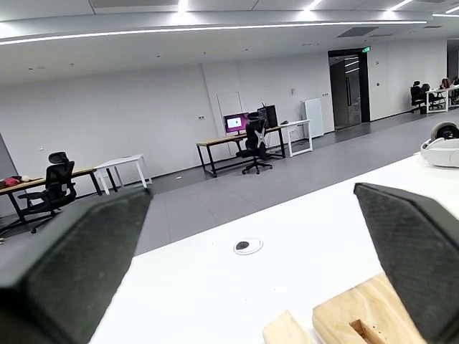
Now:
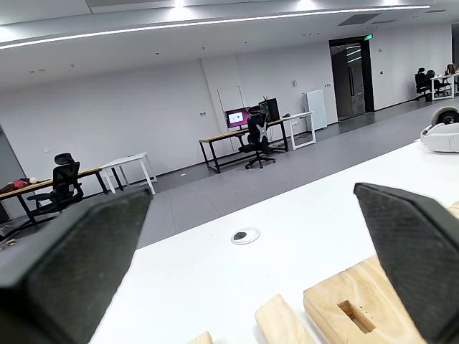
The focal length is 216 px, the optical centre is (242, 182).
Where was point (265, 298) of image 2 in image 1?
[271, 313]
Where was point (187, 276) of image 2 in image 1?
[189, 287]
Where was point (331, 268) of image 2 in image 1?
[338, 283]
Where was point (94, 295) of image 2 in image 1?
on the gripper
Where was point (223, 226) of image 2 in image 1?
[225, 234]
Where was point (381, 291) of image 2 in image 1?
[393, 310]
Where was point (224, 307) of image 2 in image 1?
[228, 322]
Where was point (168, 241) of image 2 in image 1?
[167, 248]
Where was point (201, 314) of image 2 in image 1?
[205, 329]
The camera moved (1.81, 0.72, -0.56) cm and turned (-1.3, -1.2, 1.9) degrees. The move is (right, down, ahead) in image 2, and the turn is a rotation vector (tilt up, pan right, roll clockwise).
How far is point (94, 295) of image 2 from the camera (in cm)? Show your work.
Match in image 1: it moves with the camera, so can't triangulate
Estimated depth ≈ 6.0 cm
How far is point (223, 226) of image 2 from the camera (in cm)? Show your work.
Match in image 1: (225, 234)
Lens distortion: small
With the camera's turn undone = (225, 234) rotated by (1.3, 1.2, -1.9) degrees = (231, 229)
Disparity in x = 231 − 223 = 8 px, too small to triangulate
Estimated depth ≈ 49.1 cm
